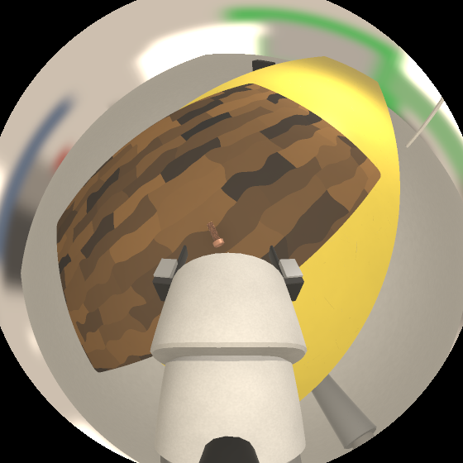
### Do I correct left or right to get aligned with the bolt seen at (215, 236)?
Pretty sure it's left.

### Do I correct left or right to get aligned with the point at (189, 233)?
Pretty sure it's left.

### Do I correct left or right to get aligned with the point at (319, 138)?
Pretty sure it's right.

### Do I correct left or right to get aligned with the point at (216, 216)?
Pretty sure it's left.

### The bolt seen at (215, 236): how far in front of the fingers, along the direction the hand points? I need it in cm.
Close to 3.1 centimeters.

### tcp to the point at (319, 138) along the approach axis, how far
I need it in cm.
14.5 centimeters or so.

